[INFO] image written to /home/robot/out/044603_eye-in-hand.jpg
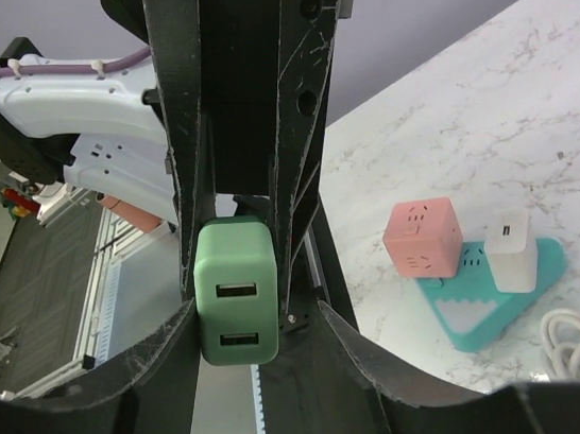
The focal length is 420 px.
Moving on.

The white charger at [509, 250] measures 4.3 cm across.
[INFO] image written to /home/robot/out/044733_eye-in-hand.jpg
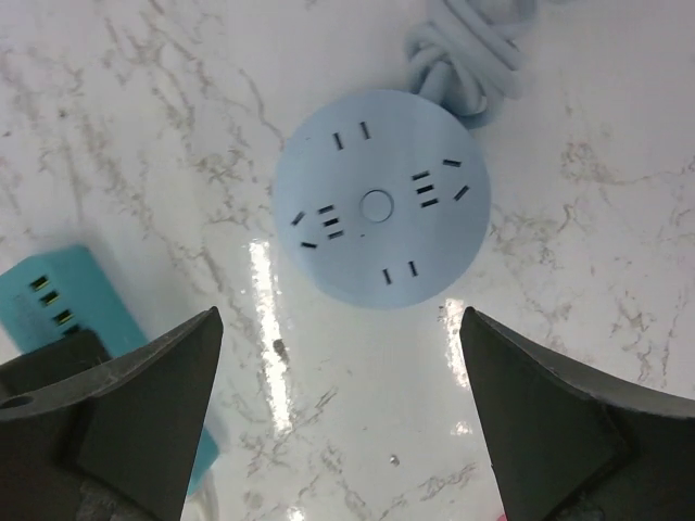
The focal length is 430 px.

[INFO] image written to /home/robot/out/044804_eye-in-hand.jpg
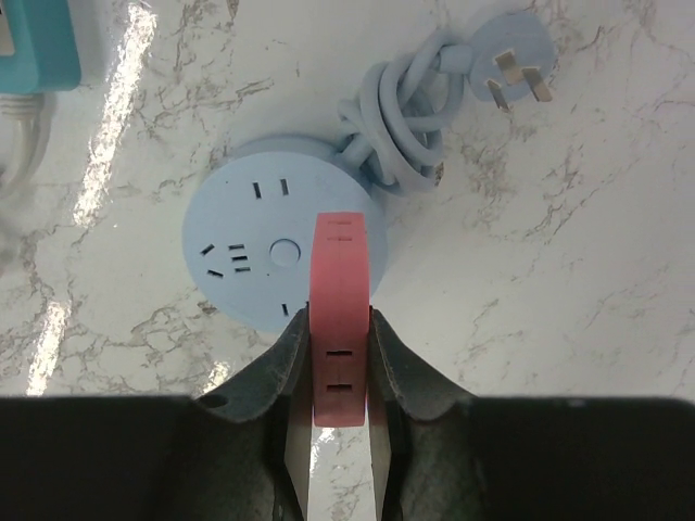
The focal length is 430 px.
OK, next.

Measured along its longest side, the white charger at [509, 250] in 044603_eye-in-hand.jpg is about 7.0 cm.
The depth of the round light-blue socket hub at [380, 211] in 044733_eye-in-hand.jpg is 19.3 cm.
